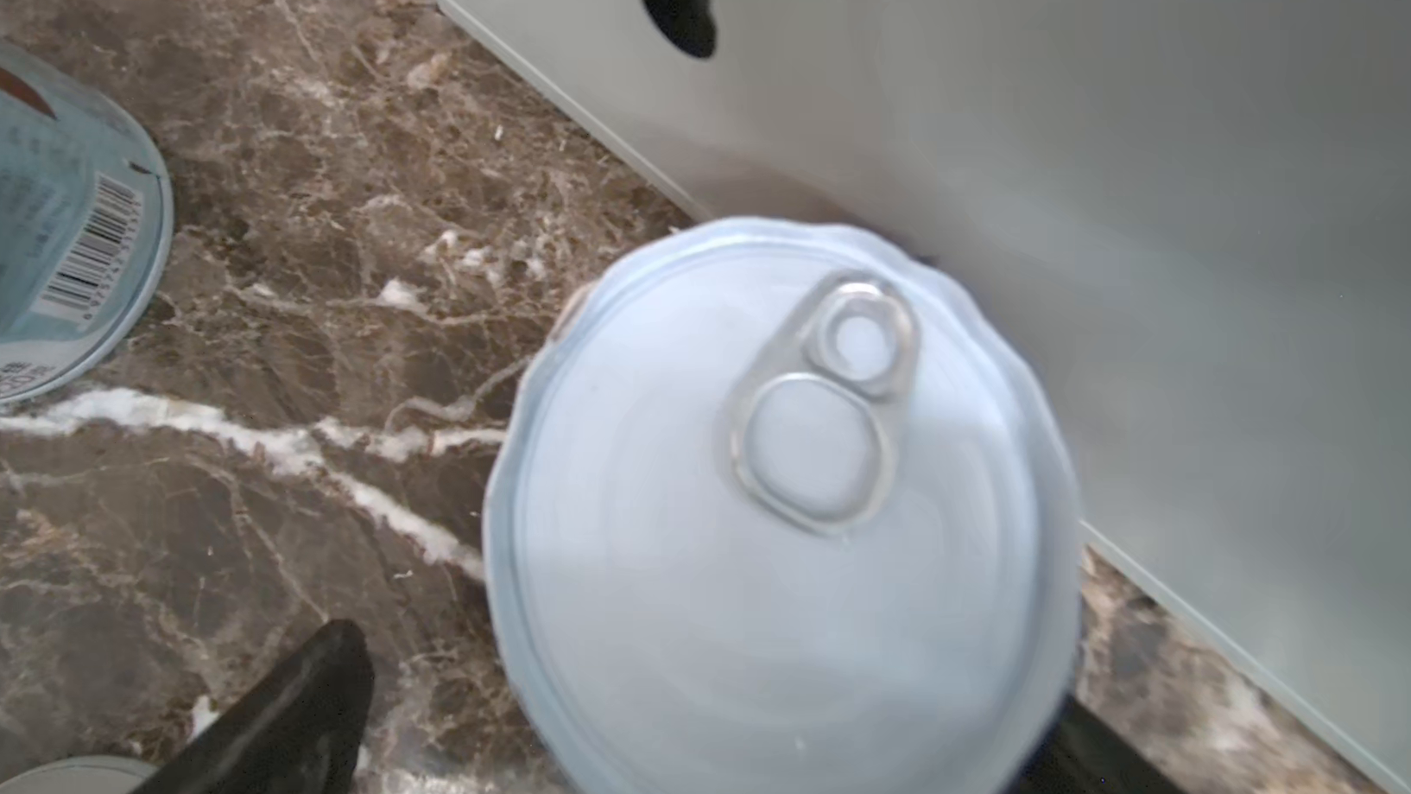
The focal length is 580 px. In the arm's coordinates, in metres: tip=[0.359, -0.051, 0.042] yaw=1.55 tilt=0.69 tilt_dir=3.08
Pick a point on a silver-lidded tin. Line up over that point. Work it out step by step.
Silver-lidded tin: pixel (782, 527)
Where the gripper would land: (648, 663)
Error right in the image ~ 0.016 m
Error up in the image ~ 0.021 m
Image right, in the arm's axes = (cos(yaw), sin(yaw)) = (cos(1.55), sin(1.55)) = (0.021, 1.000)
Image up, in the arm's axes = (-sin(yaw), cos(yaw)) = (-1.000, 0.021)
Move = error right * image right + error up * image up = 0.016 * (0.021, 1.000) + 0.021 * (-1.000, 0.021) = (-0.021, 0.016) m
New position = tip + move = (0.359, -0.051) + (-0.021, 0.016) = (0.338, -0.035) m
Length of the move = sqrt((-0.021)**2 + 0.016**2) = 0.026 m
Lined up before the move (within 0.02 m)? 0.026 >= 0.02, so no
